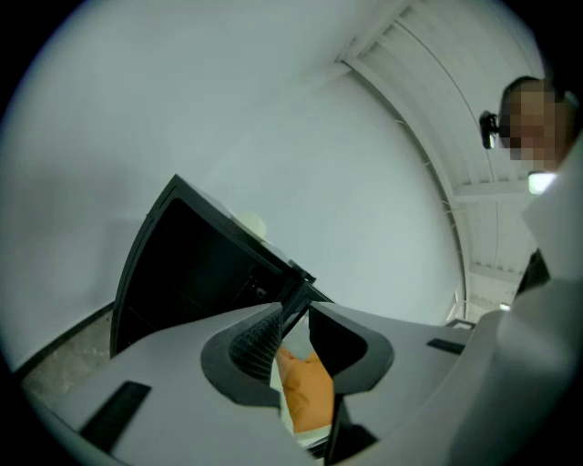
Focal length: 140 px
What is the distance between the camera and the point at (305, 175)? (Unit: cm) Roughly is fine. Roughly 78 centimetres from the viewpoint.
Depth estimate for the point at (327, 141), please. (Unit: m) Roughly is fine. Looks like 0.81 metres.
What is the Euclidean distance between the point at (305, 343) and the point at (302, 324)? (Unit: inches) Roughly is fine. The distance is about 2 inches.
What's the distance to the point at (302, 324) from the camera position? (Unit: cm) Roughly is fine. About 26 centimetres.
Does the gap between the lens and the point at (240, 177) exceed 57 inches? No
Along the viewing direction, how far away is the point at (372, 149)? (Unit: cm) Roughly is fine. 91 centimetres or so.
